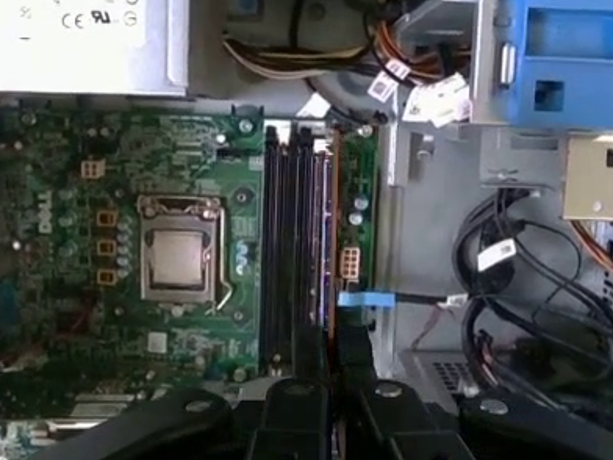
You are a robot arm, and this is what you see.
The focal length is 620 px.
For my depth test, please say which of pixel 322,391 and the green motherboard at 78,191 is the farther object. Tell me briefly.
The green motherboard at 78,191, it's more distant.
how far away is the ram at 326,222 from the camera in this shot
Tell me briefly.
37 centimetres from the camera.
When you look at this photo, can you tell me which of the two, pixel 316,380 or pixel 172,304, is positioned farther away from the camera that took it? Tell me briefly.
Pixel 172,304.
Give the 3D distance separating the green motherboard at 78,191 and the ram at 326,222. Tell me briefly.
They're about 15 centimetres apart.
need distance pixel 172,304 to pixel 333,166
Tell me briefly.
Around 13 centimetres.
